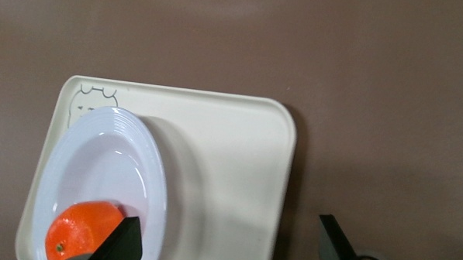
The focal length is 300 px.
side shift to align with the orange seen at column 83, row 226: 14.3 cm to the left.
lateral move to align with the plate seen at column 105, row 158: 16.5 cm to the left.
gripper-frame up/down to the orange seen at column 83, row 226: 6.0 cm down.
forward distance from the fingertips along the tool axis to the plate seen at column 105, row 158: 20.5 cm.
